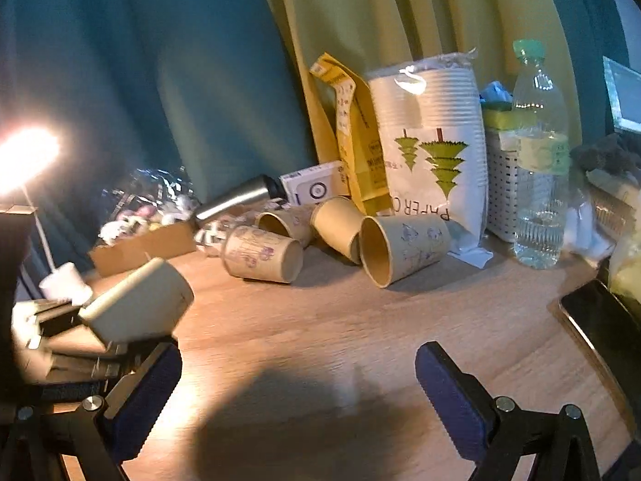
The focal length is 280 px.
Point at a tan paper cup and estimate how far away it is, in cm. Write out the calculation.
Position in the image: (398, 245)
Edges: (404, 216), (406, 276)
Size in pixels = sqrt((406 - 404)^2 + (276 - 216)^2) = 60 px
True size ≈ 6.0 cm
Depth = focal length * true size / size in pixels = 280 * 6.0 / 60 = 28.0 cm
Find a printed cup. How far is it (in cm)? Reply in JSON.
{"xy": [337, 220], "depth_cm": 34.1}
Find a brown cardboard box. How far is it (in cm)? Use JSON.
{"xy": [168, 241], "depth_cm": 49.7}
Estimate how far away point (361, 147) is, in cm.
36.9
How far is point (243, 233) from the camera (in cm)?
34.5
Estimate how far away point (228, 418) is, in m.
0.201
